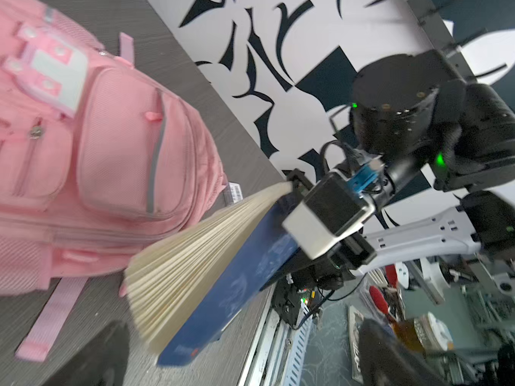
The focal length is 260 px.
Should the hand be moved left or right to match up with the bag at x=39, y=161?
left

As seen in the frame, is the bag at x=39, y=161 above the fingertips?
yes

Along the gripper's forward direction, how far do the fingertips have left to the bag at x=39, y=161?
about 19.7 centimetres

